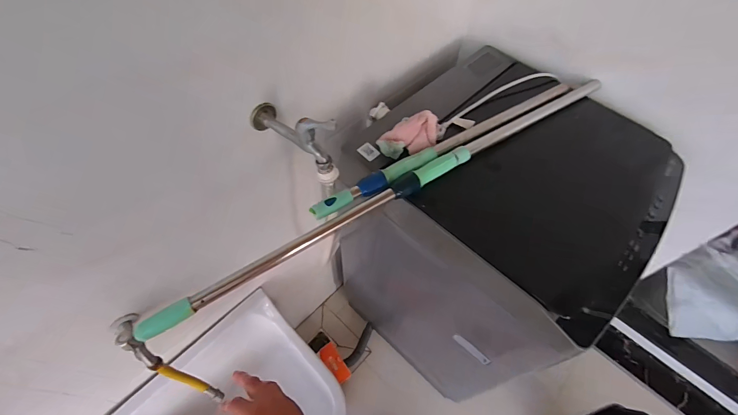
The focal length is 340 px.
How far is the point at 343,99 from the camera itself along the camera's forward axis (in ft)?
2.394

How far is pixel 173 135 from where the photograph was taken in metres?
0.622

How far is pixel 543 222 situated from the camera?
1.968ft

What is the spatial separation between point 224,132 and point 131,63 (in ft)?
0.592

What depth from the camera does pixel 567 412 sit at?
3.656 feet

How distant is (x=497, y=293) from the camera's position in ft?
4.000

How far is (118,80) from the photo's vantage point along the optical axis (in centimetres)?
51.7

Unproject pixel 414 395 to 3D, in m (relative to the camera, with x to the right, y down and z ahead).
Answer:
(0.160, 0.667, 1.201)

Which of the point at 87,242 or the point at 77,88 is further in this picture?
the point at 87,242

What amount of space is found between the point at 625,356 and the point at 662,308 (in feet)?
0.725

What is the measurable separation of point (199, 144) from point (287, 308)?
679 mm

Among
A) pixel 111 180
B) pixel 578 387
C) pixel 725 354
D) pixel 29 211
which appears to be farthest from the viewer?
pixel 725 354

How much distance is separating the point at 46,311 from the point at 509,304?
1217 millimetres

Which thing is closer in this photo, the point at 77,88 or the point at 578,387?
the point at 77,88

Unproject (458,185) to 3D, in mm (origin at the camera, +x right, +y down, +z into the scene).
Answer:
(162, -40, 615)

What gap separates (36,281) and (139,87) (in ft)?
1.105

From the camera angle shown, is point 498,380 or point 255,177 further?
point 498,380

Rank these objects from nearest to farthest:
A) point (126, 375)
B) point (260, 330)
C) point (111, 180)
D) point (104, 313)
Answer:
point (111, 180) → point (104, 313) → point (126, 375) → point (260, 330)

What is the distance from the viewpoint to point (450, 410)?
1.159 meters

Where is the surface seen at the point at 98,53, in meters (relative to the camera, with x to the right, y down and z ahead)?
(-0.389, -0.222, 0.488)

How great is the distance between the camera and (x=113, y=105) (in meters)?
0.517

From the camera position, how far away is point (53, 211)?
496 mm

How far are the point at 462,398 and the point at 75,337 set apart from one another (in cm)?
109.7
